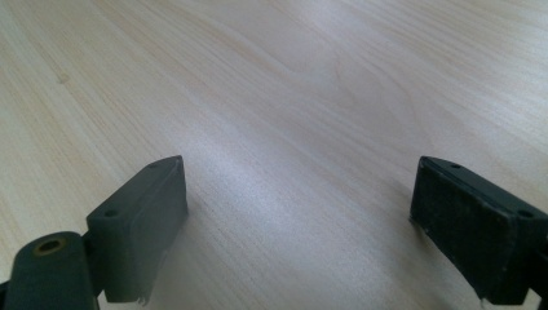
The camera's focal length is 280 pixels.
Tell me the distance between the camera and the point at (40, 93). Use cm. Tell me briefly. -> 13 cm from the camera.
From the camera's point of view, is the point at (473, 76) more than 30 cm away? (yes/no) -> no
Need to know how much deeper the point at (39, 53) is than the point at (331, 255). Use cm. Tell me briefly. -> Roughly 5 cm.
which one closer to camera, the point at (195, 247) or the point at (128, 41)? Answer in a sentence. -> The point at (195, 247) is nearer the lens.
what is distance of the point at (295, 154) to the camera
Use cm. Tell me briefly. -> About 11 cm.
